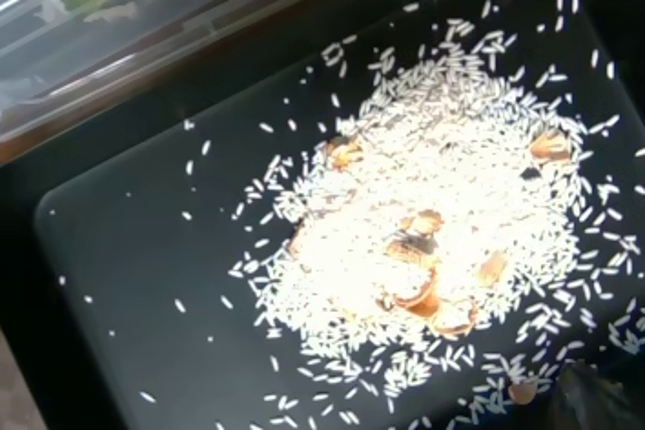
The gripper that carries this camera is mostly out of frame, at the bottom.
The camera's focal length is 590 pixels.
how far is the hand from the rice-like crumbs at pixel <440, 226> at the finger tips
(A) 6.6 inches
(B) 9.4 inches
(A)
